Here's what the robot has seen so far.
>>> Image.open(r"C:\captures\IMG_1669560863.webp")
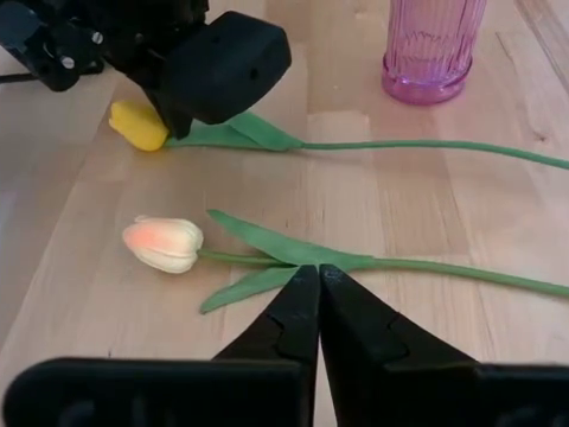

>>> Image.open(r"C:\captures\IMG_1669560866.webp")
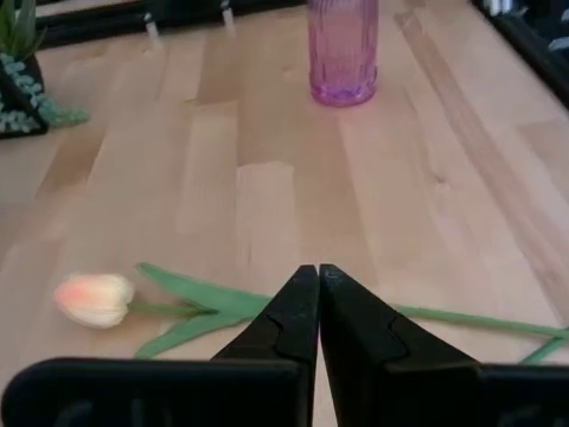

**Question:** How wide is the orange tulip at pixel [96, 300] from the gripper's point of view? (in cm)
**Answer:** 3.3

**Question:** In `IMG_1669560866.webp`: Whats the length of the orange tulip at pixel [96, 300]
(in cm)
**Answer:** 4.8

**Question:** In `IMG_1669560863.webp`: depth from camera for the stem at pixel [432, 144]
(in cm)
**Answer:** 27.0

